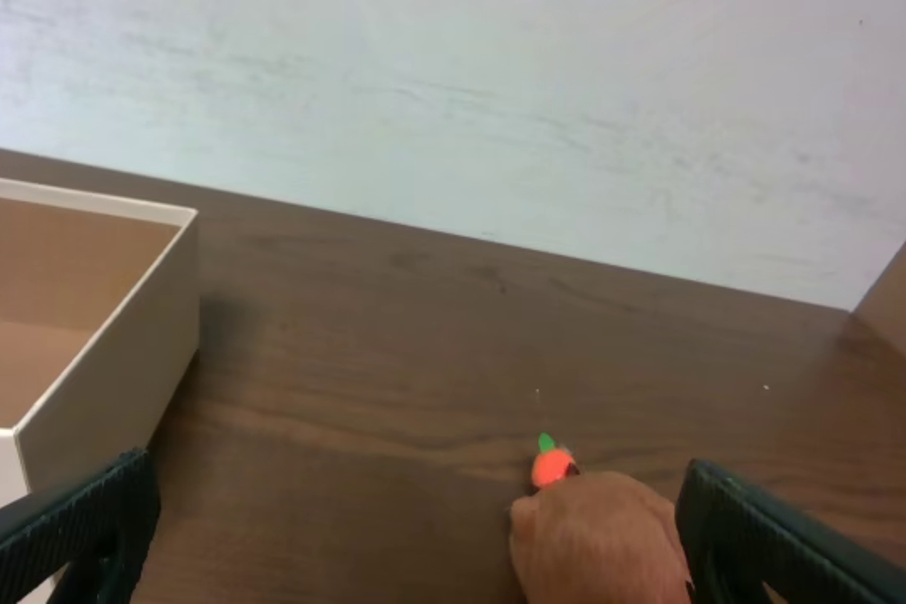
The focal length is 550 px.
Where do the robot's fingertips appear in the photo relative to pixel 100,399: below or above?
below
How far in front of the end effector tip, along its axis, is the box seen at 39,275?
23.8 cm
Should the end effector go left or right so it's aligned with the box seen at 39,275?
left
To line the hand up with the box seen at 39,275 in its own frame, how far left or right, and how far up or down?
left by 23.2 cm and down by 5.5 cm
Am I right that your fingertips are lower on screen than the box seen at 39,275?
yes
